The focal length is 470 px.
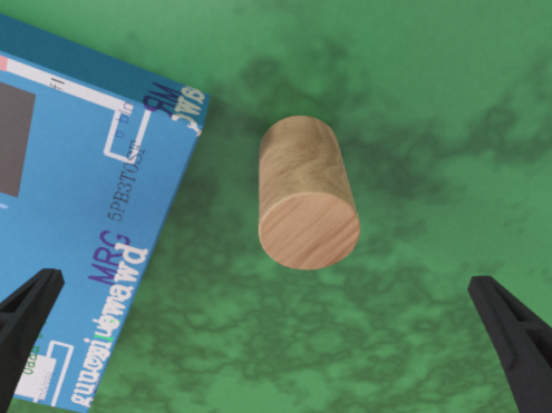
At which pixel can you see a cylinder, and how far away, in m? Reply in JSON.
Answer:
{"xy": [304, 196], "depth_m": 0.112}

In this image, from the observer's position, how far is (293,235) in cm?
11.9

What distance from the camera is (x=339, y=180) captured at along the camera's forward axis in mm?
120

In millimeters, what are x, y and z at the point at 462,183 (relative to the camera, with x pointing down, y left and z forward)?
(-8, -62, 161)

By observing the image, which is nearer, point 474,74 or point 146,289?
point 474,74

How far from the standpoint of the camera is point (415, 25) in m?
0.13

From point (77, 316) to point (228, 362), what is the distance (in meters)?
0.08

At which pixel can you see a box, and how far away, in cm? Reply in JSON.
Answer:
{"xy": [30, 184], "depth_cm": 13.1}

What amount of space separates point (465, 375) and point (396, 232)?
0.10m

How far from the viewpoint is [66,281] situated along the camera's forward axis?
0.15 metres

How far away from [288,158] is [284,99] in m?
0.03

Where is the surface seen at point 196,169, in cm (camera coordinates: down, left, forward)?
(-1.2, 2.6, 15.5)

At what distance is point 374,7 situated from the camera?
0.413ft

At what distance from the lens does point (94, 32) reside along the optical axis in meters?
0.13

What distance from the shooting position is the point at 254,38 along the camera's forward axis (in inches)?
5.12

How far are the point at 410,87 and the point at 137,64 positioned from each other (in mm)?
80

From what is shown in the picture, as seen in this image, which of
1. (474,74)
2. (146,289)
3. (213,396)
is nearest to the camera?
(474,74)

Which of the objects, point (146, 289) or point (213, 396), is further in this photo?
point (213, 396)

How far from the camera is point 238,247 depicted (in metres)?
0.18
